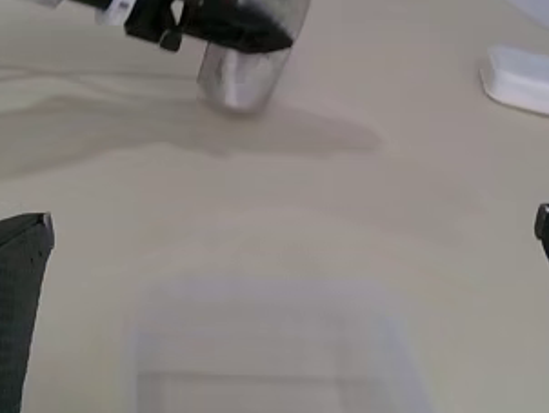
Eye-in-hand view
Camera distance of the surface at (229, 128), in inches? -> 20 in.
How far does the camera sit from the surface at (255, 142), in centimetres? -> 50 cm.
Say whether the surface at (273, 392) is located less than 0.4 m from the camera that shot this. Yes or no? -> Yes.
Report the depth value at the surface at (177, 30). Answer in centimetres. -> 42 cm.
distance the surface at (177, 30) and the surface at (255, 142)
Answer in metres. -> 0.11 m.
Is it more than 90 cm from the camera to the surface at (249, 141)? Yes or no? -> No.
